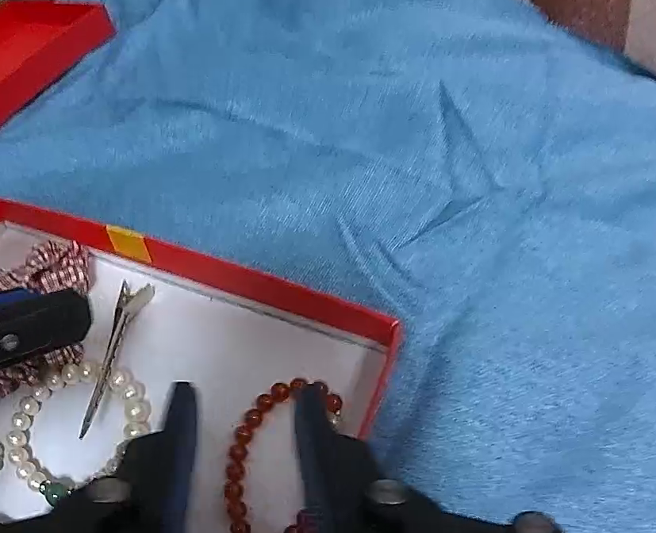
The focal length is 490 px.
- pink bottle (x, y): not found
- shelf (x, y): not visible
- point (608,301) camera distance: 21.3 cm
- camera depth of the red box at (170,250): 21.7 cm
